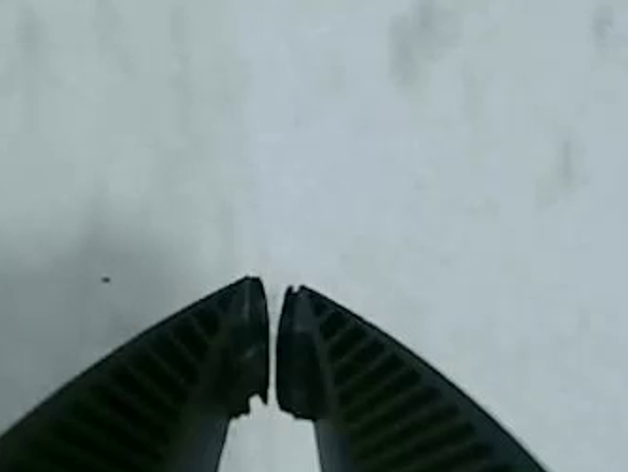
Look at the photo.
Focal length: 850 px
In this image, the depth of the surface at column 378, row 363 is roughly 113 millimetres.
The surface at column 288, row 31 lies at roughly 176 millimetres from the camera.
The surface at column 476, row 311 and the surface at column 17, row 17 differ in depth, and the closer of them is the surface at column 17, row 17.
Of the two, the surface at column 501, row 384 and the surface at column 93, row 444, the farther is the surface at column 501, row 384.
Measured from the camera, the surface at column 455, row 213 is 189 millimetres away.
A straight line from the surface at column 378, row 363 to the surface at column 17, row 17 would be 96 millimetres long.
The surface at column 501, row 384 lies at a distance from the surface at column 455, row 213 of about 39 millimetres.
